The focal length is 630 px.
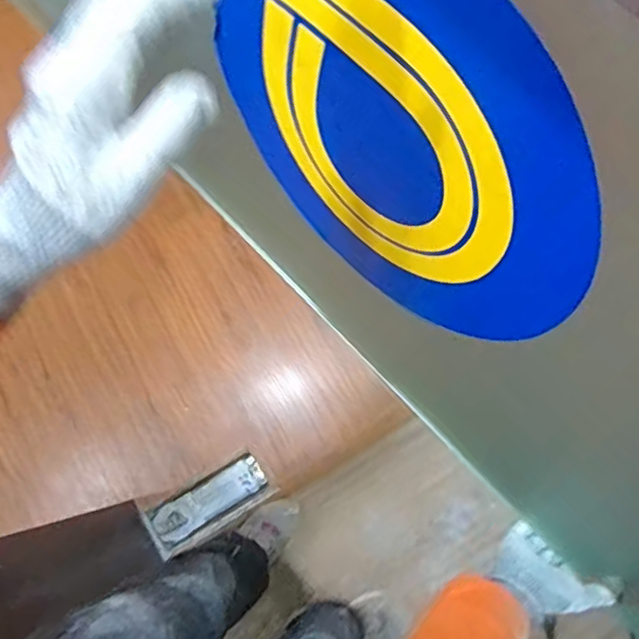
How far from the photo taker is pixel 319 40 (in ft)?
1.512

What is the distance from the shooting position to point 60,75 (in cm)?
30.4

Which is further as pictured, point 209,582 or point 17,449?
point 17,449

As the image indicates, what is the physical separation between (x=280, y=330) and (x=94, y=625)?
88.5cm

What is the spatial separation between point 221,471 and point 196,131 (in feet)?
4.134

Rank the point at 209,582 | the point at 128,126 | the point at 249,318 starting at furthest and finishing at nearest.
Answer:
the point at 249,318
the point at 209,582
the point at 128,126

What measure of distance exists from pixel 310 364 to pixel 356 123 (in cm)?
104.0

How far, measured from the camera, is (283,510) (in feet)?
4.661

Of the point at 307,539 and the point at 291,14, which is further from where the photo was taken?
the point at 307,539

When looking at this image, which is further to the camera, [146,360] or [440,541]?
[146,360]

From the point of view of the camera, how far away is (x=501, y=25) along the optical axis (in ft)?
1.204

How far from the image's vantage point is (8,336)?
151.6 centimetres

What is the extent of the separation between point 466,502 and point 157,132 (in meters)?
1.259

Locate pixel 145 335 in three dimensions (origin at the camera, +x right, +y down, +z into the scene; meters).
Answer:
(-0.433, 0.039, 1.562)

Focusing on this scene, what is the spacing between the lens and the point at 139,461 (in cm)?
151.7

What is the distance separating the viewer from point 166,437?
1.527m

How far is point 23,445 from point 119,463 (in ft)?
0.774

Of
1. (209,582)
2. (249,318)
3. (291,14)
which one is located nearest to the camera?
(291,14)

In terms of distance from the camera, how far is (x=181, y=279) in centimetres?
155.1

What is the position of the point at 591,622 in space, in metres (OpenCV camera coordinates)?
(0.577, 0.644, 1.335)

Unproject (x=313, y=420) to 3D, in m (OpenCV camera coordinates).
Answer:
(-0.015, 0.238, 1.485)

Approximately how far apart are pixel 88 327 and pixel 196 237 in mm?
351

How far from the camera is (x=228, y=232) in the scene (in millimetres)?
1516
